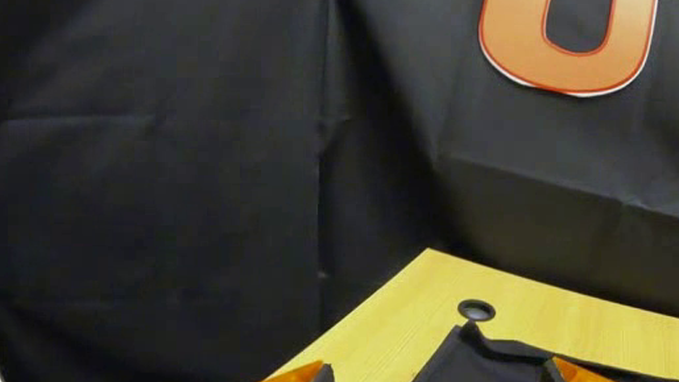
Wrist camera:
Q1. Compared to the surface at (538, 373), how much farther from the lens is the surface at (392, 206)?
A1. roughly 41.3 cm

Q2. Please estimate how far the surface at (355, 132) lies from the surface at (392, 206).
A2. roughly 17.8 cm

Q3. How much distance separates the camera from the surface at (313, 34)?
A3. roughly 75.2 cm

Q4. From where this photo was taken, how far away is the surface at (422, 246)?
A4. roughly 81.2 cm

Q5. If you measured from the camera, would the surface at (220, 62) or the surface at (355, 132) be closer?
A5. the surface at (220, 62)

Q6. how far away is the surface at (194, 117) from the camera in this shot
A6. roughly 68.6 cm

